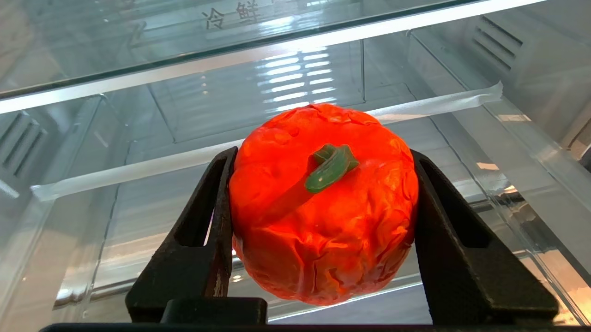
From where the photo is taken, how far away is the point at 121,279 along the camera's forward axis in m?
0.304
